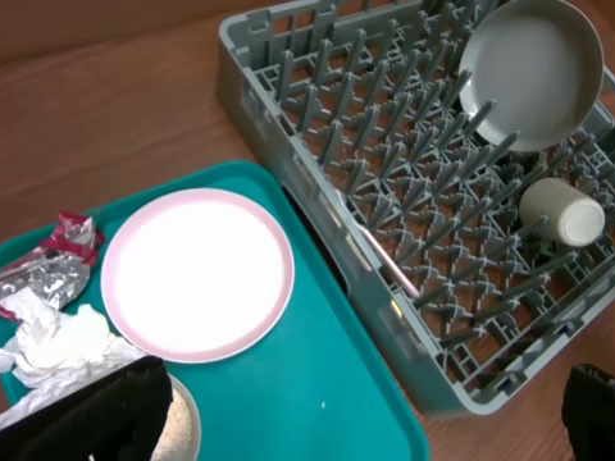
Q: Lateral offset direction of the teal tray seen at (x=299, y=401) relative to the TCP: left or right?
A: Confirmed: left.
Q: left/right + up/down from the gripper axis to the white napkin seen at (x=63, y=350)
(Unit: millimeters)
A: You'd move 265mm to the left and 179mm down.
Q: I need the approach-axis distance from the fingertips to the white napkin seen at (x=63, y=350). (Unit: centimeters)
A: Roughly 20.6cm.
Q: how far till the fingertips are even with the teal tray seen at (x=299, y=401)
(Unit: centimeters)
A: Roughly 23.1cm ahead of the tips.
